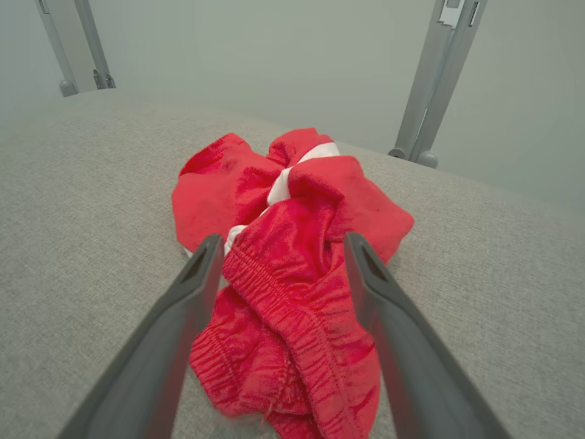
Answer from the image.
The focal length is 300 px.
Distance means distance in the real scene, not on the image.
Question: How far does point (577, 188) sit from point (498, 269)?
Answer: 44.9 centimetres.

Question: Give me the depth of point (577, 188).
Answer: 51.3 centimetres.

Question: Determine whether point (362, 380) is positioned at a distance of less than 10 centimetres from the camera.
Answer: Nope.

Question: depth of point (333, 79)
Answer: 60.0 centimetres.

